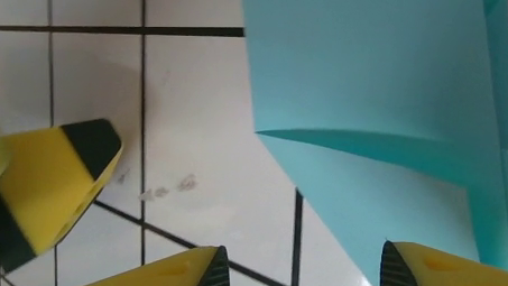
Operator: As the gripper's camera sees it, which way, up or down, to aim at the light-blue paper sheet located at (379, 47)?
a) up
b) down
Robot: a)
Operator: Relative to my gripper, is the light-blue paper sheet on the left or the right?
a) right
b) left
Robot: a)
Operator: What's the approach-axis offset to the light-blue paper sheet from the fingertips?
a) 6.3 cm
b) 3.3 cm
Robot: a)
